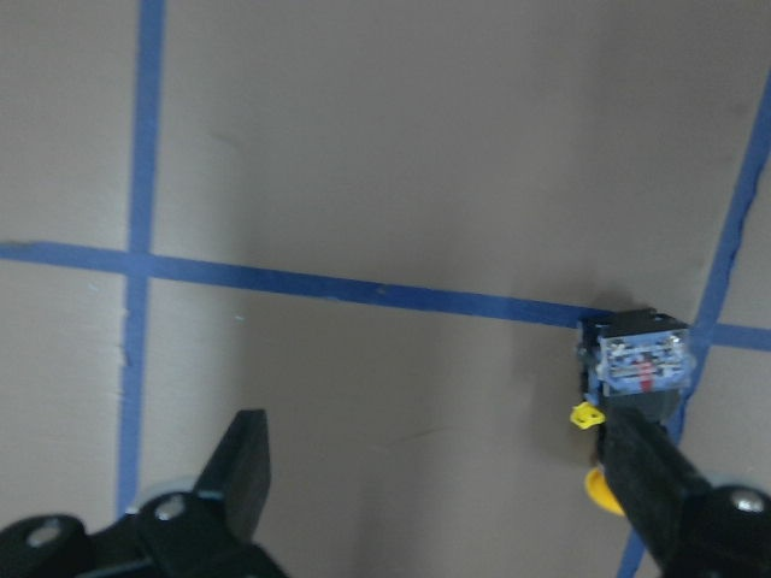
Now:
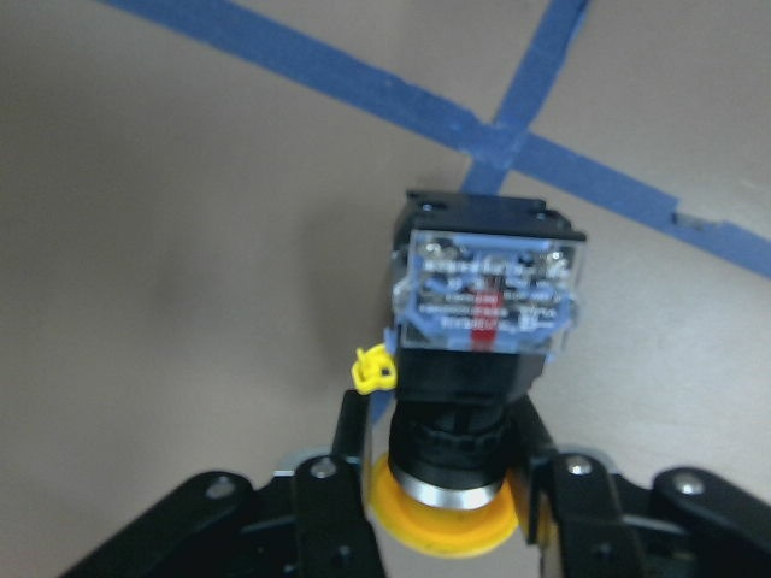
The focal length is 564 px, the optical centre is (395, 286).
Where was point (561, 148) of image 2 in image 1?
[739, 327]
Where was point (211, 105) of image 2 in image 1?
[543, 352]
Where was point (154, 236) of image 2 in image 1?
[518, 423]
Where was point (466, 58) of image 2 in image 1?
[673, 296]
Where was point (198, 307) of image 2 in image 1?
[543, 457]
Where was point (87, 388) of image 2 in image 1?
[485, 515]
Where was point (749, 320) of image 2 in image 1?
out of view
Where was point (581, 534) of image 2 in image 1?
on the gripper
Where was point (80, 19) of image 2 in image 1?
[480, 329]
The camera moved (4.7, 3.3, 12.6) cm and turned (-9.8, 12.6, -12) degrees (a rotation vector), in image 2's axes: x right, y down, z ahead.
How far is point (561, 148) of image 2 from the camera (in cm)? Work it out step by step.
Match in image 1: (739, 327)
Lens distortion: small
With the camera's turn undone = (739, 327) rotated by (9.8, -12.6, 12) degrees = (581, 283)
Shift in y = 283 - 148 = 135 px
Pixels from centre = 283 - 286 = -3 px
Depth = (focal length · move down - pixels from centre · move ahead) / shift = (564 · 3.3 - (-3) · 12.6) / 135 = (1861.2 - (-37.8)) / 135 = 1899 / 135 = 14.1 cm
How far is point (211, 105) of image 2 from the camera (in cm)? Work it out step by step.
Match in image 1: (543, 352)
Lens distortion: small
With the camera's turn undone = (543, 352) rotated by (9.8, -12.6, 12) degrees = (409, 270)
Shift in x = 409 - 211 = 198 px
Pixels from centre = 409 - 395 = 14 px
Depth = (focal length · move right - pixels from centre · move ahead) / shift = (564 · 4.7 - 14 · 12.6) / 198 = (2650.8 - 176.4) / 198 = 2474.4 / 198 = 12.5 cm
